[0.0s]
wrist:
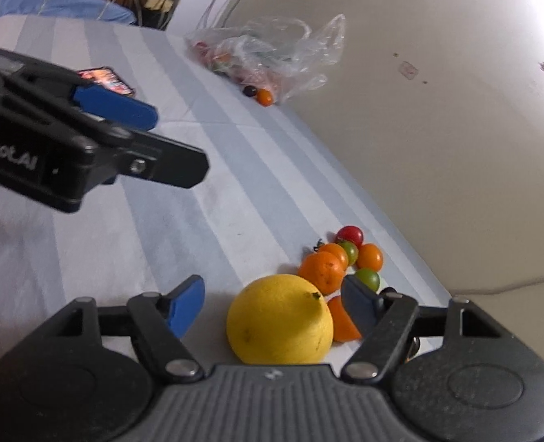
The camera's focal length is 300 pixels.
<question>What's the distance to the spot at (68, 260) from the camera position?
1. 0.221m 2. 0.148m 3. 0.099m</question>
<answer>2</answer>
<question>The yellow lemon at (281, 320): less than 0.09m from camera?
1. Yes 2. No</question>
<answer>2</answer>
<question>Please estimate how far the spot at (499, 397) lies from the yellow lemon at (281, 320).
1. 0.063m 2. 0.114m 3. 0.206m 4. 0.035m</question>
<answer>2</answer>
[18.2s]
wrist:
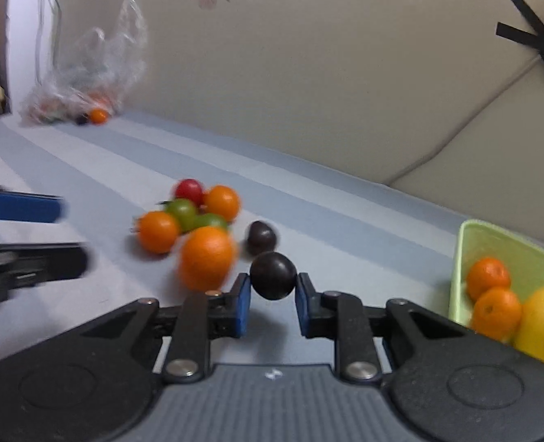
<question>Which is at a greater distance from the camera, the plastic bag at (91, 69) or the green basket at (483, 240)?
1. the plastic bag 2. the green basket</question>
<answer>1</answer>
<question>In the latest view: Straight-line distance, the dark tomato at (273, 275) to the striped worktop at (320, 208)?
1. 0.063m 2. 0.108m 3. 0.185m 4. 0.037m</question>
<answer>3</answer>
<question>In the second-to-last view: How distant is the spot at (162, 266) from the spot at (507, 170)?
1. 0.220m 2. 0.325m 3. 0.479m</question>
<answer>3</answer>
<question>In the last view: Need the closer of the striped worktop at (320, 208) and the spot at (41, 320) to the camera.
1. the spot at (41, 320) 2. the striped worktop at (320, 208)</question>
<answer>1</answer>
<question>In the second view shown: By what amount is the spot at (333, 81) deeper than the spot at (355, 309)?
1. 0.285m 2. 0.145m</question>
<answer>1</answer>
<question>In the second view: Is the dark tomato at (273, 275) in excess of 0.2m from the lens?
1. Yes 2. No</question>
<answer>2</answer>
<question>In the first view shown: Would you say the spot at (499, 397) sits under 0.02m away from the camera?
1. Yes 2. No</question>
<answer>2</answer>
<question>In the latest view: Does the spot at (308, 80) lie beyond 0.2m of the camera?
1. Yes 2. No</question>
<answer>1</answer>
